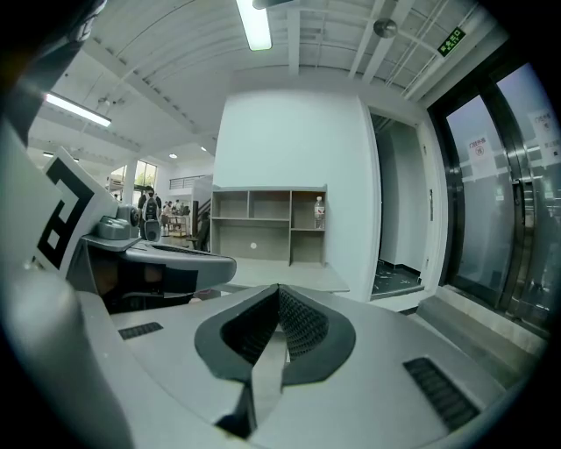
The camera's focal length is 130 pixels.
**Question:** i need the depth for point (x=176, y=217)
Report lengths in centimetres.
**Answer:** 408.1

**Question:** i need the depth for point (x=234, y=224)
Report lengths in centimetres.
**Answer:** 106.5

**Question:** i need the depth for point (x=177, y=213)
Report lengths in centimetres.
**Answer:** 408.8

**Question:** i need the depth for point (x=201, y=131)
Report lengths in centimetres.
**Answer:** 207.4

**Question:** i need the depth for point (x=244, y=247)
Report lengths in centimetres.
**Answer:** 106.9

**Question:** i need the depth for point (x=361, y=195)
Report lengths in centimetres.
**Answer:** 98.1

